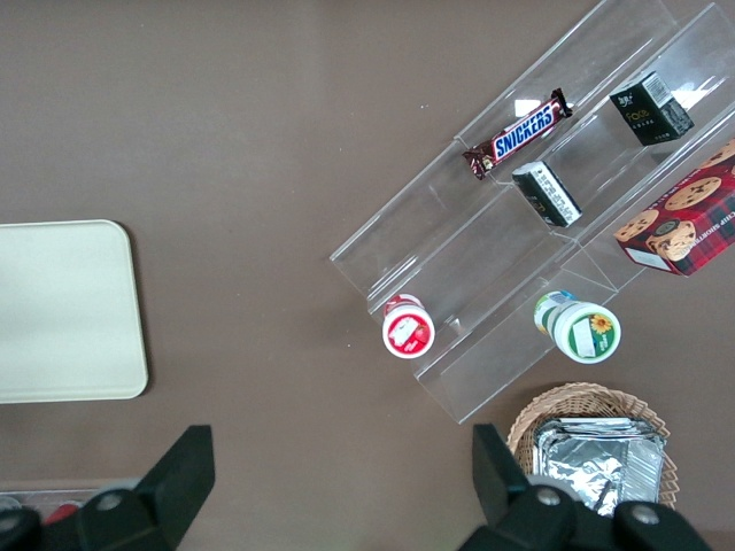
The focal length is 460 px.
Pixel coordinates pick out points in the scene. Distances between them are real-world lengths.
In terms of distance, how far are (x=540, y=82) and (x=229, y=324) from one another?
1.688ft

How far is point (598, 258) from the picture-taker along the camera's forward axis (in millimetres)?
528

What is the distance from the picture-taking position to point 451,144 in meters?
0.58

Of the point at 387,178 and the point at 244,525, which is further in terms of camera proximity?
the point at 244,525

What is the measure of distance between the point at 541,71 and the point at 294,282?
414mm

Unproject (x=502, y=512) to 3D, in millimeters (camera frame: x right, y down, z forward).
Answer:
(30, 56, 107)

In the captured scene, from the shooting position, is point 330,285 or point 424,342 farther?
point 330,285

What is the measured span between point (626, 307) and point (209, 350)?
57.4 cm

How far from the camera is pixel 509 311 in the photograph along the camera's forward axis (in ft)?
1.96

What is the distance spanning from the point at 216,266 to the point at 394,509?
43.3cm

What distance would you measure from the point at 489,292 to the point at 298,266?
26.2 centimetres

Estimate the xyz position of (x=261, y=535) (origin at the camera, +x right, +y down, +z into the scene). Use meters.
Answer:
(-0.168, 0.391, 0.681)

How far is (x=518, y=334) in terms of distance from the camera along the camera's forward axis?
56.0 cm

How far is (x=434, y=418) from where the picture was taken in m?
0.65

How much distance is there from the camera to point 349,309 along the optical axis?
624 millimetres

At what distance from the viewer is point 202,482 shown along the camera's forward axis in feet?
0.44

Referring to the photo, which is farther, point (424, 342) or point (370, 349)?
point (370, 349)

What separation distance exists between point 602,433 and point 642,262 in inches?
10.47

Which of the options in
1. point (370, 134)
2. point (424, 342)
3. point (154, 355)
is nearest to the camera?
point (424, 342)

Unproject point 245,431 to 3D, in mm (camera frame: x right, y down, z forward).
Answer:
(-185, 228, 655)

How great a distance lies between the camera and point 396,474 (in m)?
0.66

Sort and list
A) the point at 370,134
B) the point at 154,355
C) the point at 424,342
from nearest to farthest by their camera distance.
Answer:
1. the point at 424,342
2. the point at 370,134
3. the point at 154,355

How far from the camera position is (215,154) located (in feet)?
1.94
